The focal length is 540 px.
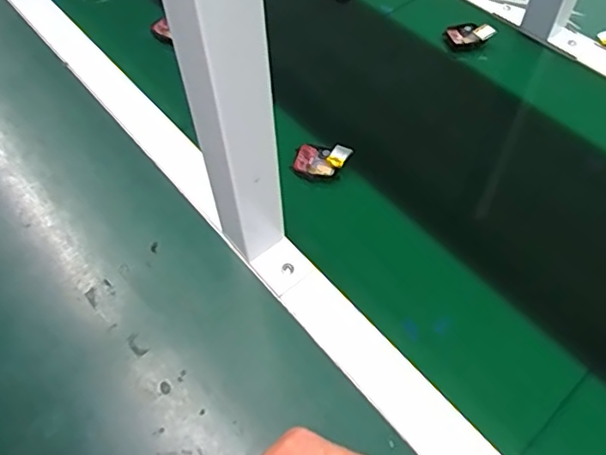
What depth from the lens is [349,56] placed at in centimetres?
70.8

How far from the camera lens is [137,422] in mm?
400

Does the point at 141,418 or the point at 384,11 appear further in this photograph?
the point at 384,11

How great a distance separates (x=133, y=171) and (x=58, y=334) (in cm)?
15.6

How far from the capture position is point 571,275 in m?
0.73

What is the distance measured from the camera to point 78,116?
1.801 feet

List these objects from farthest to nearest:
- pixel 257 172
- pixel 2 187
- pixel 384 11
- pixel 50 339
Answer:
pixel 384 11
pixel 2 187
pixel 50 339
pixel 257 172

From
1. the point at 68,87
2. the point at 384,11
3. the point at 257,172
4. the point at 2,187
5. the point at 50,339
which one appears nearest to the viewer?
the point at 257,172

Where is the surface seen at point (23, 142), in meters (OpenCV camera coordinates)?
(-0.279, -0.087, 0.542)

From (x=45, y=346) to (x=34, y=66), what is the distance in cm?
34.7

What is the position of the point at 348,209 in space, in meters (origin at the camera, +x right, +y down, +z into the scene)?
(0.040, -0.019, 0.479)

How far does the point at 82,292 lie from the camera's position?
454 mm

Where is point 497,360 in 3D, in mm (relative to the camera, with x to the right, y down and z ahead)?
(148, 98, 420)

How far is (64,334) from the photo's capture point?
0.44 meters

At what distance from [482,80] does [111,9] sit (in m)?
0.52

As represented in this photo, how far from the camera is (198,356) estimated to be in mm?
423

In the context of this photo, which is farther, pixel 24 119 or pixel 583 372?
pixel 24 119

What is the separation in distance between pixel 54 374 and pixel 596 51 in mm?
632

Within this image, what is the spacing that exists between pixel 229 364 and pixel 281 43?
46.2 cm

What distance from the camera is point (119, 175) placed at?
0.51 m

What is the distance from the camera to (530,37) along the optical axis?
620 millimetres

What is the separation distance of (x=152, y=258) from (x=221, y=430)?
152 mm

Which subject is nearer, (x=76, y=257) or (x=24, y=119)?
(x=76, y=257)
